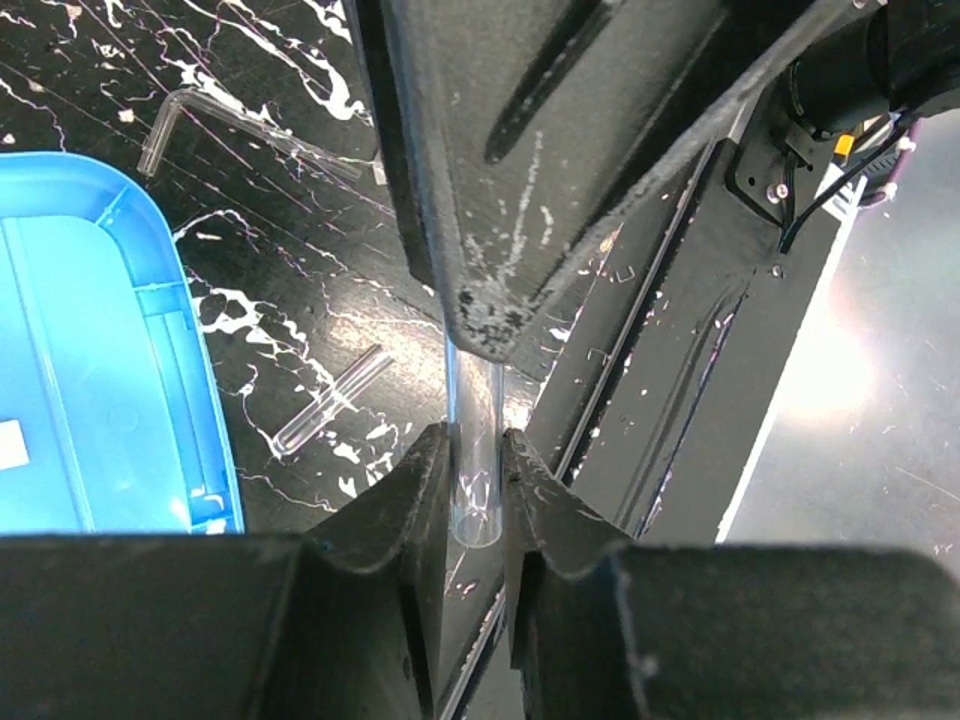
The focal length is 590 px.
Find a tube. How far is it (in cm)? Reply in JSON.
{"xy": [338, 396], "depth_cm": 30.9}
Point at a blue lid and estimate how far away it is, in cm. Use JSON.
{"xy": [114, 446], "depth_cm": 26.5}
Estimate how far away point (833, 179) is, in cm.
42.6
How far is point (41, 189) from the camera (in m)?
0.253
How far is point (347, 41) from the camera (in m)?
0.308
